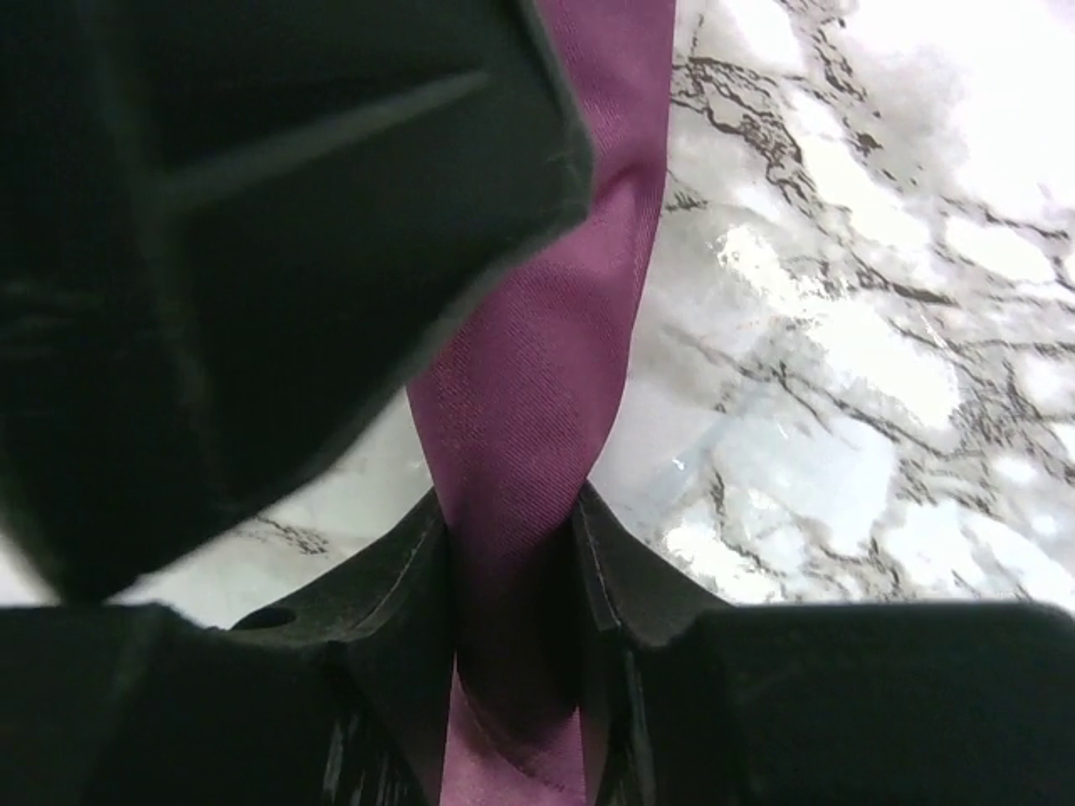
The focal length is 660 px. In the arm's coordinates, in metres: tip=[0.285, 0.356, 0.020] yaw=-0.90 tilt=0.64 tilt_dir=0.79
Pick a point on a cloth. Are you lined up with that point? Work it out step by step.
Cloth: at (516, 403)
Going straight down, the gripper lands at: (515, 493)
Error right in the picture ~ 0.005 m
Error up in the picture ~ 0.027 m
Picture right, in the arm's axes = (cos(yaw), sin(yaw)) = (cos(-0.90), sin(-0.90)) = (0.622, -0.783)
Picture up, in the arm's axes = (-sin(yaw), cos(yaw)) = (0.783, 0.622)
Move = error right * picture right + error up * picture up = 0.005 * (0.622, -0.783) + 0.027 * (0.783, 0.622) = (0.024, 0.013) m
Goal = tip + move = (0.285, 0.356) + (0.024, 0.013) = (0.309, 0.369) m
Length of the move = sqrt(0.024**2 + 0.013**2) = 0.027 m
Lined up (within 0.02 m)? 0.027 >= 0.02, so no
